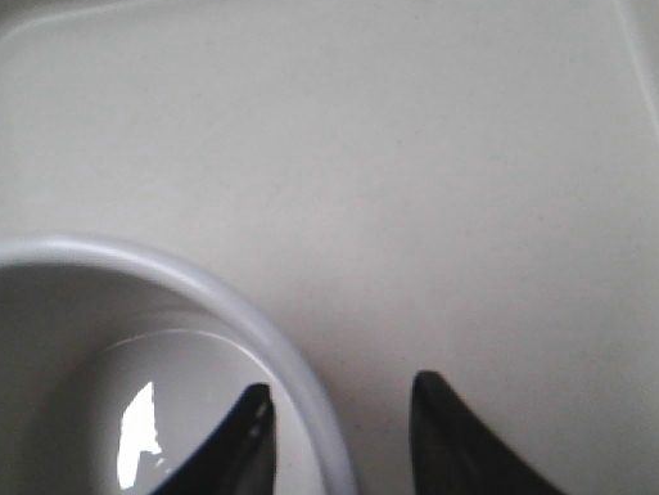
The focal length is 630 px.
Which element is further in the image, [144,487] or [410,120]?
[410,120]

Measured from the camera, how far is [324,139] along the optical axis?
19.2cm

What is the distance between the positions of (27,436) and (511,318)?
0.134m

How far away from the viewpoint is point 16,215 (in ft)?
0.604

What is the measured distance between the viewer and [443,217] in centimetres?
18.8

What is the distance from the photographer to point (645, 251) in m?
0.187

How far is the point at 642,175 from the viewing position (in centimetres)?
19.1

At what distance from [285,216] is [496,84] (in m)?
0.077

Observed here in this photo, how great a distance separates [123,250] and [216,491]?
0.168 ft

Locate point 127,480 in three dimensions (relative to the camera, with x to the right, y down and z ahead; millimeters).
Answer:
(-54, 63, 173)

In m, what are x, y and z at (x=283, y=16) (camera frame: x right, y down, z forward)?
(-0.014, -0.072, 0.200)

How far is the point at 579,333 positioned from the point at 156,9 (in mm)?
161

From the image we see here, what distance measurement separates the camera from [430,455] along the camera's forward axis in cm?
9.6

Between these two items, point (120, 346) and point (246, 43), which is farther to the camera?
point (246, 43)

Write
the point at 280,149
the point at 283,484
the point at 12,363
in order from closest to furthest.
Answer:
the point at 12,363 < the point at 283,484 < the point at 280,149

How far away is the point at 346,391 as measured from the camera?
179mm

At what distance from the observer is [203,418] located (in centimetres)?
17.6

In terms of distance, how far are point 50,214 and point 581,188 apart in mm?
157

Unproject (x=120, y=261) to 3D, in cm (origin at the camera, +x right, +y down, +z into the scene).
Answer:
(-3.7, 0.2, 11.2)

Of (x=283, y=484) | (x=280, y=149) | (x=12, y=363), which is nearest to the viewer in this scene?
(x=12, y=363)

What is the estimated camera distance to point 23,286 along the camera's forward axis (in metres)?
0.122

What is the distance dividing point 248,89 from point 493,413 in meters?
0.120
